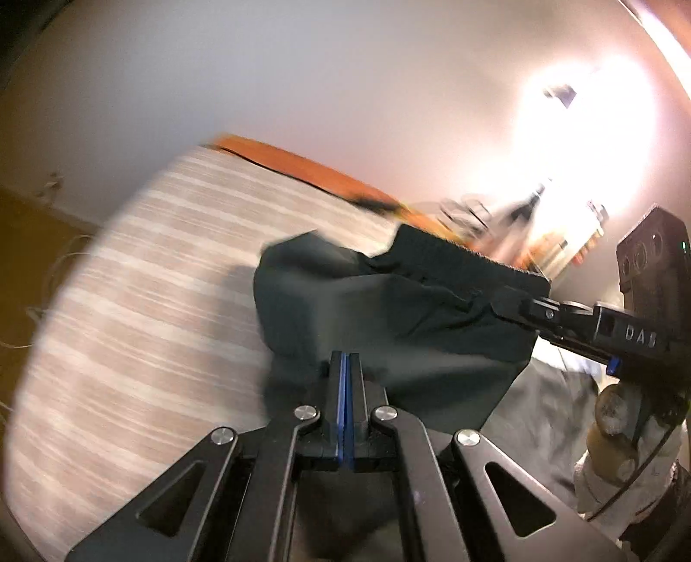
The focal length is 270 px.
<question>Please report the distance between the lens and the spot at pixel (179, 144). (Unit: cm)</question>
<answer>35.3 centimeters from the camera.</answer>
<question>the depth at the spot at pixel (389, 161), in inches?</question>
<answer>Roughly 15.3 inches.</answer>
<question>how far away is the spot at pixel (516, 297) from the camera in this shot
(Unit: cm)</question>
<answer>12.8 centimeters or so.</answer>
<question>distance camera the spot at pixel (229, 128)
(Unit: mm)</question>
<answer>Around 344 millimeters.</answer>
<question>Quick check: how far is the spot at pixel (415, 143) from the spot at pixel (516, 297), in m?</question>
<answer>0.332 meters</answer>
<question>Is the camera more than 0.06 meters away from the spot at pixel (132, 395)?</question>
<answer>yes</answer>
